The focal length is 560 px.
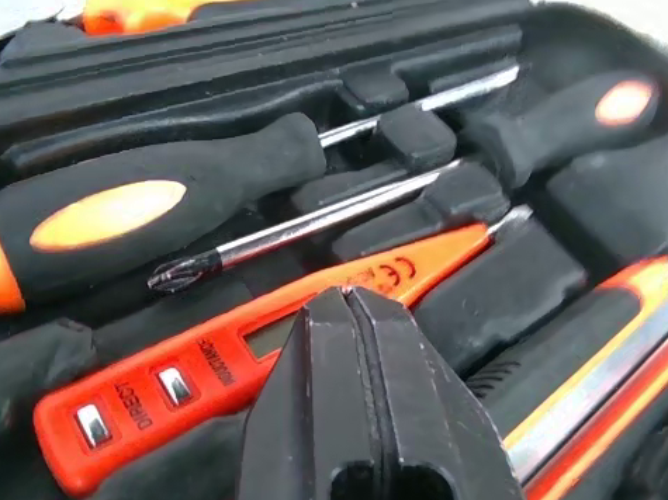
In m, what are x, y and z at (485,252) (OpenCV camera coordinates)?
(0.036, 0.001, 0.133)

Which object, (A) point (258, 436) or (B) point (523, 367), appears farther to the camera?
(B) point (523, 367)

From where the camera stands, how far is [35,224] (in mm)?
100

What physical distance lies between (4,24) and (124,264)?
0.07 m

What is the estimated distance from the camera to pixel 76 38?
12.2 centimetres

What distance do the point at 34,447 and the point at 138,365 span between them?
0.072ft

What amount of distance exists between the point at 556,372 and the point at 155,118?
10.2 centimetres

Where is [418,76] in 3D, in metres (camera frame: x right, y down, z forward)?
(0.024, -0.050, 0.164)

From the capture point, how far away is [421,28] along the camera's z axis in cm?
16.4

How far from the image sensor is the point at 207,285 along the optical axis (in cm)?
11.7

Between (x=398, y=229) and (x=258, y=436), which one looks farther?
(x=398, y=229)

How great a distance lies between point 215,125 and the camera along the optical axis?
132mm

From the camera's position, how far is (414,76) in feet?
0.53

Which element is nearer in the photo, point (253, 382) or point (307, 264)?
point (253, 382)

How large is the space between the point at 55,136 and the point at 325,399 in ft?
0.29

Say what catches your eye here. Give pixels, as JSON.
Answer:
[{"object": "slim orange tester", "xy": [276, 349]}]

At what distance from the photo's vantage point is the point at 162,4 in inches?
5.45

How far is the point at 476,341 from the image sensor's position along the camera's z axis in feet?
0.38
